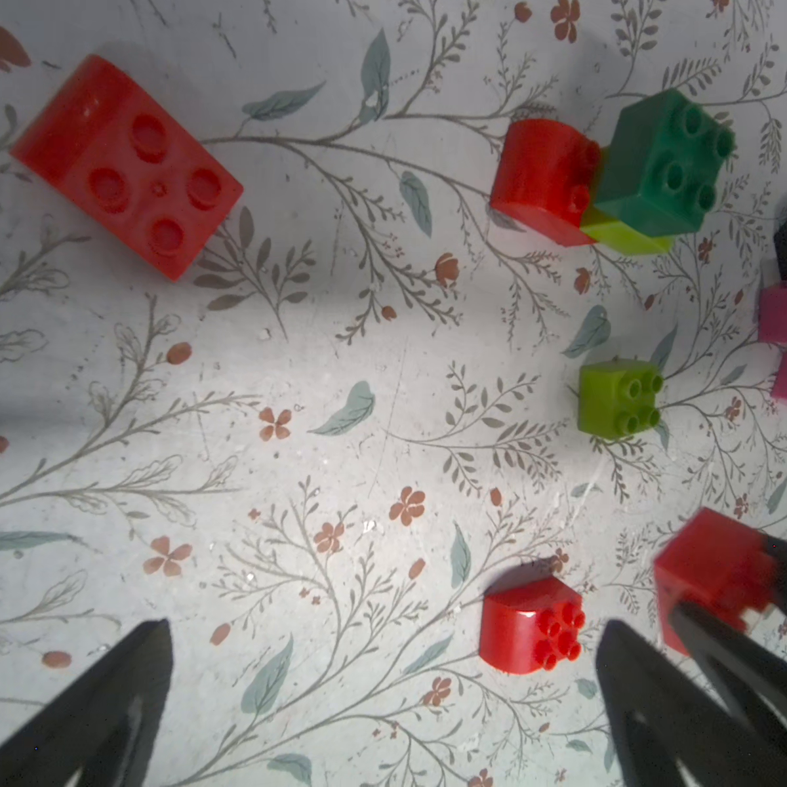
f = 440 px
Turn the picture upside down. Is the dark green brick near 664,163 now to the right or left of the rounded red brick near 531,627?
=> left
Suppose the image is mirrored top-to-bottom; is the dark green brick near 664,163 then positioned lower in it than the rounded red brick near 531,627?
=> yes
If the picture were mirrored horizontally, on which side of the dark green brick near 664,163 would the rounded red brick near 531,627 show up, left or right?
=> right
